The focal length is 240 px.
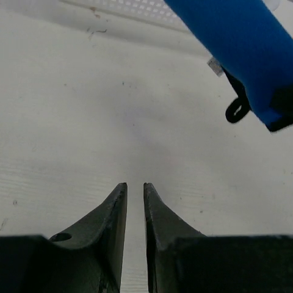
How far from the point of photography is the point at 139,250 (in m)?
0.269

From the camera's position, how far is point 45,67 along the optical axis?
305 mm

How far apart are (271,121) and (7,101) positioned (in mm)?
278

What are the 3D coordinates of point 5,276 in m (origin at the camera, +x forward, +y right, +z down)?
(0.030, -0.018, 0.017)

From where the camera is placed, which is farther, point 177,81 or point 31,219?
point 177,81

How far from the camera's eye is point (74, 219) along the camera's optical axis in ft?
0.846

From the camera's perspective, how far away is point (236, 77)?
0.194 meters

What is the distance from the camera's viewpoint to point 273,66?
0.174 m

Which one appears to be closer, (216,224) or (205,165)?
(216,224)

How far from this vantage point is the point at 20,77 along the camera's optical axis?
0.291 metres

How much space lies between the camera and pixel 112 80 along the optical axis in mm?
330

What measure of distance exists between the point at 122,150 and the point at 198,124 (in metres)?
0.122

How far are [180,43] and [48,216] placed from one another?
325mm

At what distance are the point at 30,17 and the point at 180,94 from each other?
0.760ft

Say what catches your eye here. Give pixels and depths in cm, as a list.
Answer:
- blue towel (243, 49): 17.6 cm

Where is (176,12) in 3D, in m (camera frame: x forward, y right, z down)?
(0.191, 0.024, -0.108)

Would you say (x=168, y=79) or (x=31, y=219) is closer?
(x=31, y=219)

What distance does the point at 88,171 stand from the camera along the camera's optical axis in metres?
0.279
